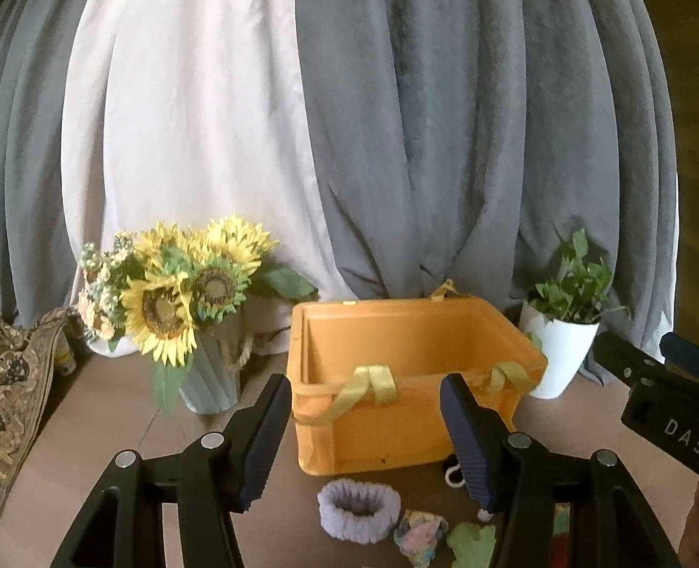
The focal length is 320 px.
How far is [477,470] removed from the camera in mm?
68

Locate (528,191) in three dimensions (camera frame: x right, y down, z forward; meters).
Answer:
(0.321, -0.173, 0.489)

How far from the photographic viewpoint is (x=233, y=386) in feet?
1.381

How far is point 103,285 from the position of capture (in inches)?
10.61

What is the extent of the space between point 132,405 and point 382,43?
660mm

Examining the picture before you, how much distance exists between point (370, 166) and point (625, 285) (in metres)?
0.492

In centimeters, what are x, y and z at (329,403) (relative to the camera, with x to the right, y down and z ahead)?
(-1.8, 10.7, 27.1)

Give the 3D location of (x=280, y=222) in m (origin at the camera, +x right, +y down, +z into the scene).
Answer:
(-0.104, -0.093, 0.461)

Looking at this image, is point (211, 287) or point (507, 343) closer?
point (211, 287)

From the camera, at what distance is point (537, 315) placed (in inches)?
15.90

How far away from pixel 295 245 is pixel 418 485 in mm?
380

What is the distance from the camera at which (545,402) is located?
42.3 cm

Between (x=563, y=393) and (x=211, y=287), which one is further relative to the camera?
(x=563, y=393)

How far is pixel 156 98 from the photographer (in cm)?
35.4

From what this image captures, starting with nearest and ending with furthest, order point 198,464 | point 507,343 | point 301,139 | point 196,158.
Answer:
point 198,464 < point 507,343 < point 196,158 < point 301,139

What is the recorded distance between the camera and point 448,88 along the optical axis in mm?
401

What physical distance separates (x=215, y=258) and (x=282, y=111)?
26.6cm

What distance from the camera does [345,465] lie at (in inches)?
12.72

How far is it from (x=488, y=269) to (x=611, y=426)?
352 millimetres

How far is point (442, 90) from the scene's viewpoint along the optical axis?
392mm

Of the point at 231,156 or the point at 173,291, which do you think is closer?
the point at 173,291

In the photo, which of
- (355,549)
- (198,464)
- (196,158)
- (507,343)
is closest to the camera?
(198,464)

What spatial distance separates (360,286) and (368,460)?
0.332 meters
